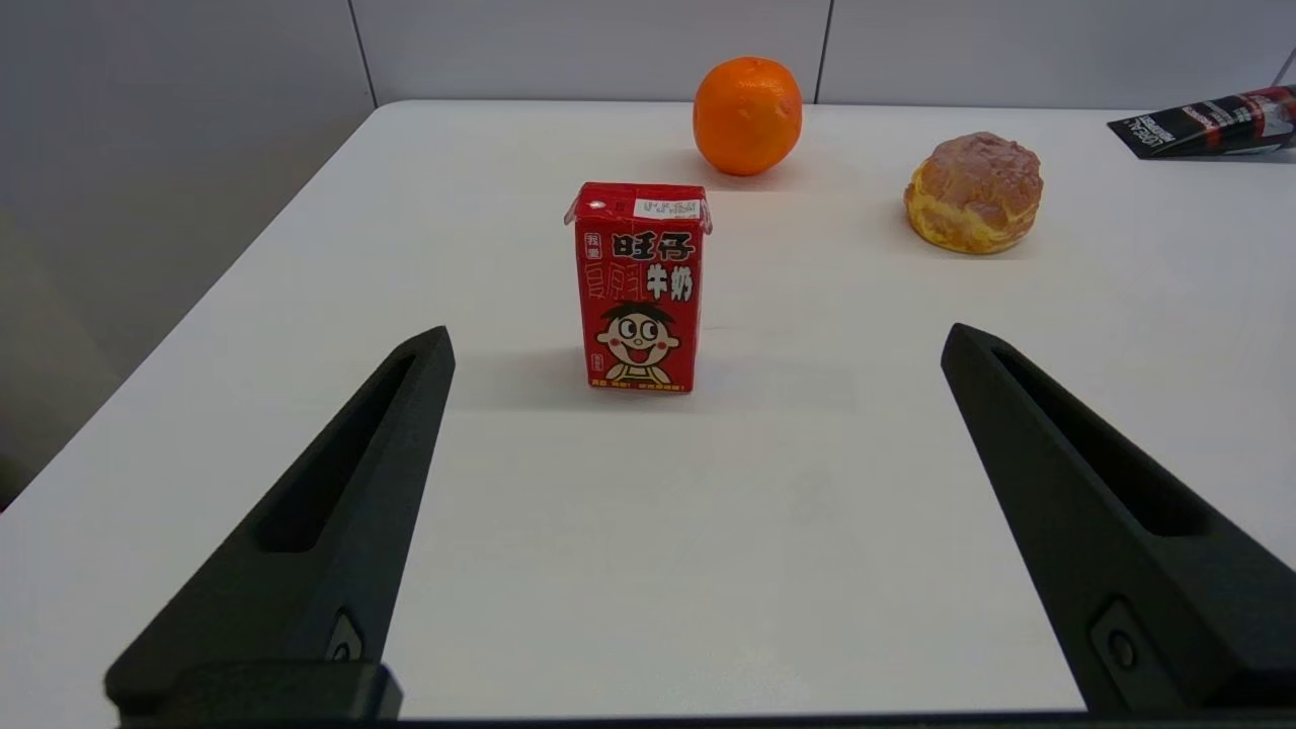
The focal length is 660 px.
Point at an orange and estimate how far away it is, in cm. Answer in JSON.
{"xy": [749, 94], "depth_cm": 42.3}
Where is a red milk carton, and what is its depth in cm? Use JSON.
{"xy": [641, 221], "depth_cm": 24.4}
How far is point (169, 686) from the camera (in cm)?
5.8
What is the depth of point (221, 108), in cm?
59.8
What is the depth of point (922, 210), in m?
0.40
